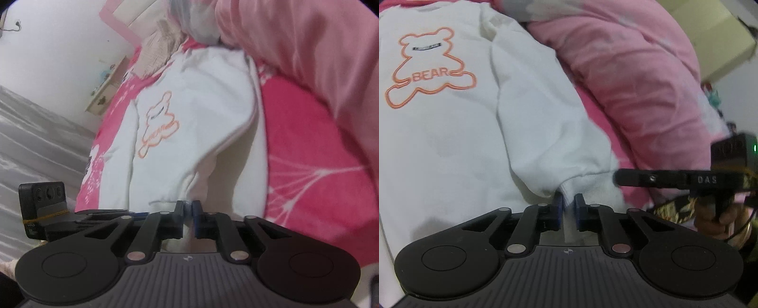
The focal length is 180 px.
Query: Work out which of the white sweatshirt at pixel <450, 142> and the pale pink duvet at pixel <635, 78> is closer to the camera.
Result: the white sweatshirt
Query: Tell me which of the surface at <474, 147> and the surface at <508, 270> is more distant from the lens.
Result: the surface at <474, 147>
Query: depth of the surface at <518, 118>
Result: about 20.1 centimeters
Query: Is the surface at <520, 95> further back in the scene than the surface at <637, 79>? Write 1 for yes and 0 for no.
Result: 0
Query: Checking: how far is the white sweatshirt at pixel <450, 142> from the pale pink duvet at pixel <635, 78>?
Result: about 29.3 centimeters
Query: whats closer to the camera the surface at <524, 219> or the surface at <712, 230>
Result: the surface at <524, 219>
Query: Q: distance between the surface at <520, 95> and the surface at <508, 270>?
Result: about 21.4 centimeters
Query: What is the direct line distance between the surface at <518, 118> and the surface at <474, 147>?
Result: about 6.1 centimeters
